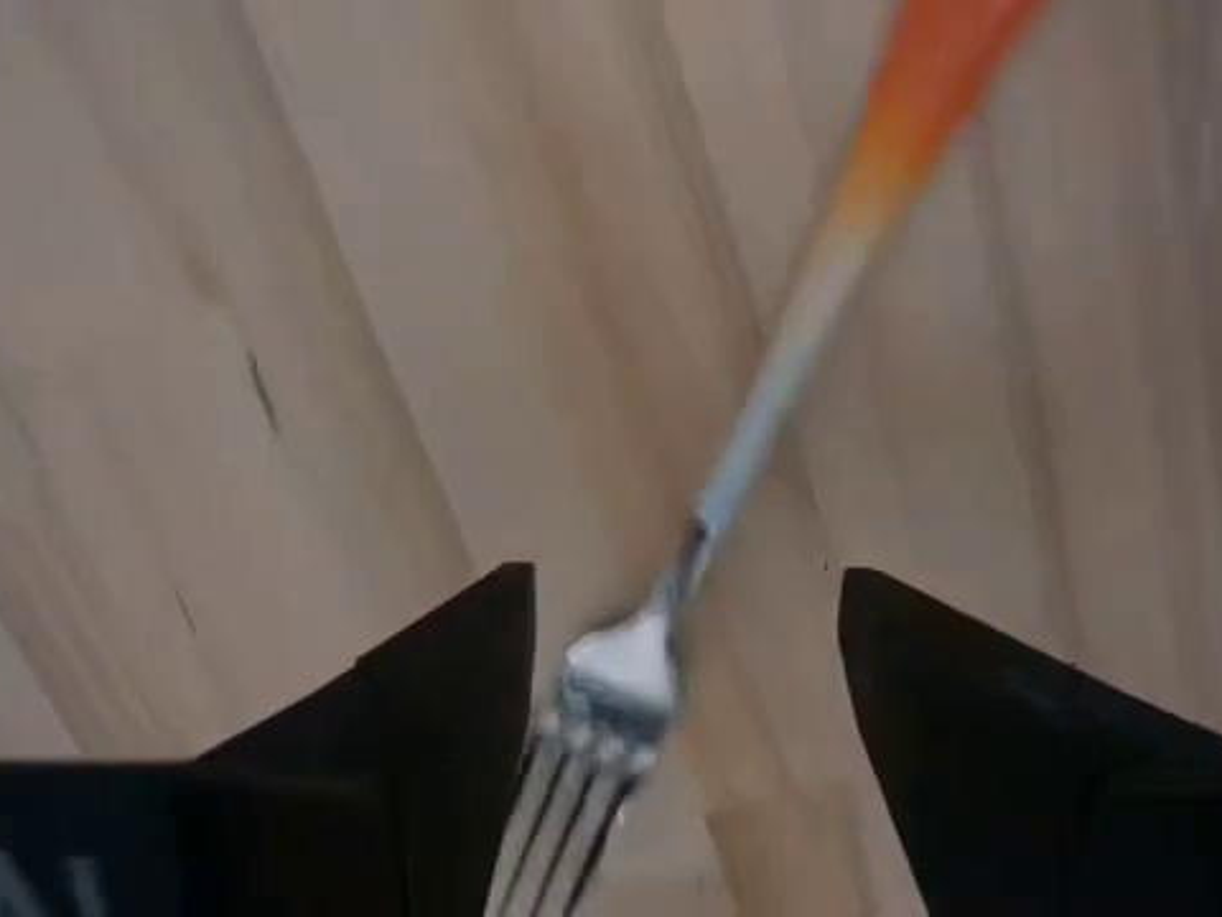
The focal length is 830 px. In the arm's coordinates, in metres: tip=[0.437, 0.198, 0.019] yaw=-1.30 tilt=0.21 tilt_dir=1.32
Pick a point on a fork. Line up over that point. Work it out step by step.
Fork: at (739, 472)
Where the gripper would land: (718, 562)
Gap right in the picture ~ 0.003 m
Gap up in the picture ~ 0.015 m
Picture right, in the arm's axes = (cos(yaw), sin(yaw)) = (cos(-1.30), sin(-1.30)) = (0.267, -0.964)
Picture up, in the arm's axes = (-sin(yaw), cos(yaw)) = (0.964, 0.267)
Move = gap right * picture right + gap up * picture up = 0.003 * (0.267, -0.964) + 0.015 * (0.964, 0.267) = (0.015, 0.001) m
New position = tip + move = (0.437, 0.198) + (0.015, 0.001) = (0.452, 0.199) m
Length of the move = sqrt(0.015**2 + 0.001**2) = 0.015 m
Lined up before the move (within 0.02 m)? 0.015 < 0.02, so yes
